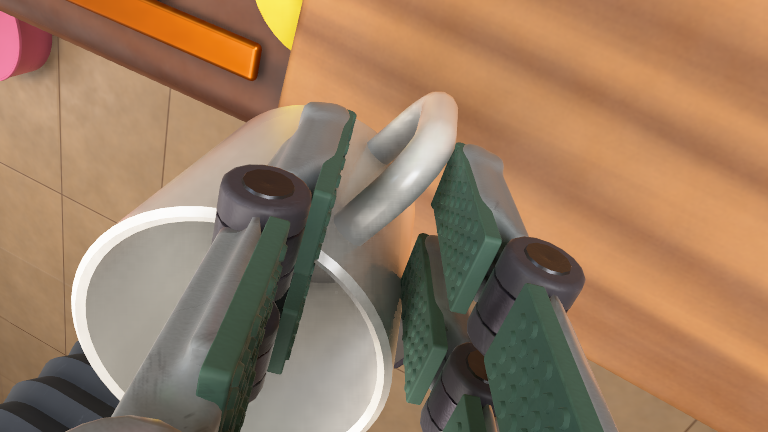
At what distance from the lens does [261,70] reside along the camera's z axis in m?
0.355

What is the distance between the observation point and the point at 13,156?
6.295ft

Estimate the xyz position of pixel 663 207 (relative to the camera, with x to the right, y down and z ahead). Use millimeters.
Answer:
(140, -4, 265)

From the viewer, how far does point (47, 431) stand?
1.914 ft

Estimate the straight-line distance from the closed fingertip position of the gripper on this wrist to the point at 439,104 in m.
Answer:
0.043

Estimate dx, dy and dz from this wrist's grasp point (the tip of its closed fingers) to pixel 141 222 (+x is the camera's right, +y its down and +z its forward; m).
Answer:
(-0.056, -0.005, -0.009)

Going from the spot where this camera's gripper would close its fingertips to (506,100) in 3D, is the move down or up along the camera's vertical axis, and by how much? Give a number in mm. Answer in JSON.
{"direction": "up", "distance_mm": 66}

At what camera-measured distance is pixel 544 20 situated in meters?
0.253

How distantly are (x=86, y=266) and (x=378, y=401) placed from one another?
0.275 feet

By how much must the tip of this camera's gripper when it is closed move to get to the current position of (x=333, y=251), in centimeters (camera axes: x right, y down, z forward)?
(-1.1, 0.2, -0.8)

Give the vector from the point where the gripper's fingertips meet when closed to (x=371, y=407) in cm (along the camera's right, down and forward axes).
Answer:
(-0.2, 4.7, 1.1)

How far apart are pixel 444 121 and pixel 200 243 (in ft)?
0.390

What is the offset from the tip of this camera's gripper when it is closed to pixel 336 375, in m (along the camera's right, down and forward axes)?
(-0.015, 0.049, 0.048)

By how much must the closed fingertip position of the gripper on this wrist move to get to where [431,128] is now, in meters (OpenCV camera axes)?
(0.014, -0.028, -0.003)

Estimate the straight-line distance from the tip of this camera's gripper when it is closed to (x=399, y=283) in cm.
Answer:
2.9

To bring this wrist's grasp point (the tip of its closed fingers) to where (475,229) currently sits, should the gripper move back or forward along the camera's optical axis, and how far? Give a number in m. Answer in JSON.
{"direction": "back", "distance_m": 0.028}

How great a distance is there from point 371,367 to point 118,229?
83 mm

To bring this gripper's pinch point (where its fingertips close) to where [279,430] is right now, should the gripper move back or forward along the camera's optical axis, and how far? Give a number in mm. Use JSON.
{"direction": "forward", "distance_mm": 35}

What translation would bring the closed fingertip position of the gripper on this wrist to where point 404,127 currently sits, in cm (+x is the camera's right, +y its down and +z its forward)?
(0.8, -3.6, 4.1)

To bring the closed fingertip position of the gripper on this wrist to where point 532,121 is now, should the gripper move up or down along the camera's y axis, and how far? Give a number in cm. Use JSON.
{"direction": "up", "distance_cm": 5.5}
